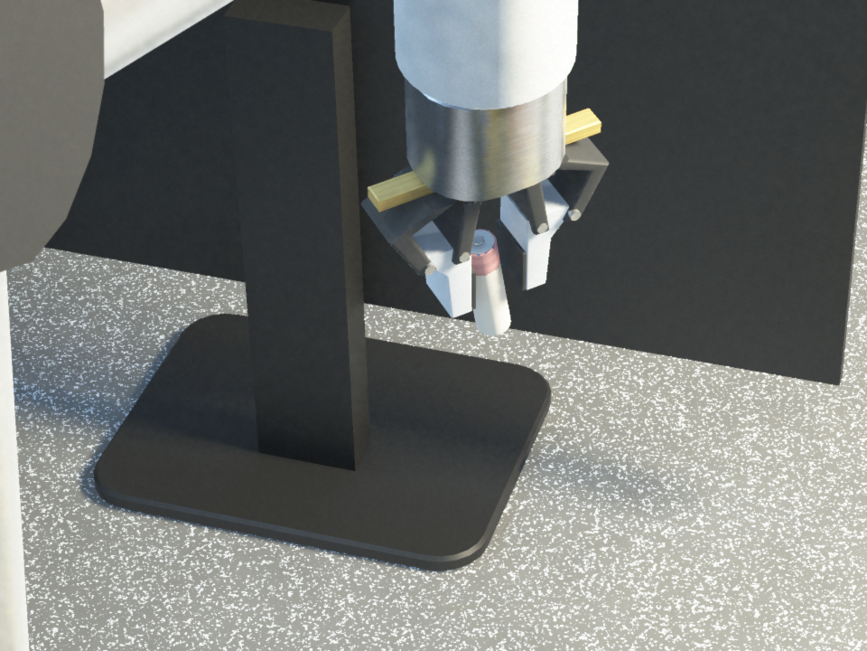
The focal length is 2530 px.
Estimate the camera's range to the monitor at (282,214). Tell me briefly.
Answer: About 1.26 meters.
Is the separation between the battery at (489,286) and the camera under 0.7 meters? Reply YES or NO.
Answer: NO.
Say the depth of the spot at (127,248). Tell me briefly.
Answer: Maybe 1.34 meters.
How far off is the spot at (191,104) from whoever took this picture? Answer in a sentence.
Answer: It's about 1.27 meters away.
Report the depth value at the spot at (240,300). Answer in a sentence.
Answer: I'd say 1.49 meters.
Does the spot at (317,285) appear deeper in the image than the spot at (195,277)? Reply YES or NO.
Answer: NO.
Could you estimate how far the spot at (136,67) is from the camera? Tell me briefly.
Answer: 1.27 meters or so.
